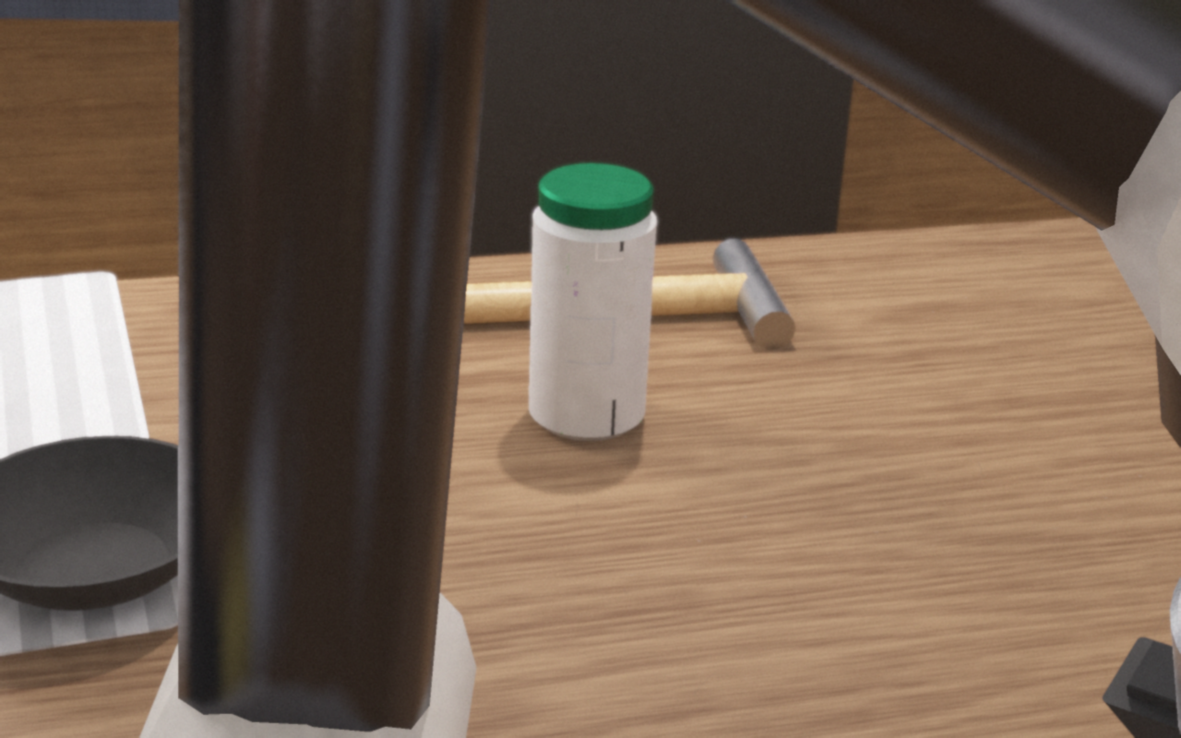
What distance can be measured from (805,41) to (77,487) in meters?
0.592

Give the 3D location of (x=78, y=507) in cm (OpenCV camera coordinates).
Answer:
(-25.7, 7.0, 86.6)

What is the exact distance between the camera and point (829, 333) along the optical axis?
3.590 ft

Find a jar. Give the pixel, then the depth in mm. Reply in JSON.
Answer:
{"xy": [591, 301], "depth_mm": 917}

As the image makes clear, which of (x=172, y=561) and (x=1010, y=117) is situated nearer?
(x=1010, y=117)

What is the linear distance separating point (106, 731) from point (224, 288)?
37.6 centimetres

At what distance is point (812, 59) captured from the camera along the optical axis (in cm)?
218.7

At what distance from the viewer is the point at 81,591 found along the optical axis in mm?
766

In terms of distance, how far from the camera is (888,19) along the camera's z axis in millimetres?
355

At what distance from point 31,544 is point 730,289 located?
0.463 m

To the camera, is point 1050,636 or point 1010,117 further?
point 1050,636

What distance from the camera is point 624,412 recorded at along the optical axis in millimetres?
957

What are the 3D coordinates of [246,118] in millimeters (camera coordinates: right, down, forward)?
(-80, -58, 399)

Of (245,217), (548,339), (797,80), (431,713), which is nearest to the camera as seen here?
(245,217)

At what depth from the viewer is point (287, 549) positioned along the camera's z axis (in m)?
0.452

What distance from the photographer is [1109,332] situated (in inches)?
43.71

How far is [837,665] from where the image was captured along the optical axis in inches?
31.25

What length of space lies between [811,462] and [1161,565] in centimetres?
19.1
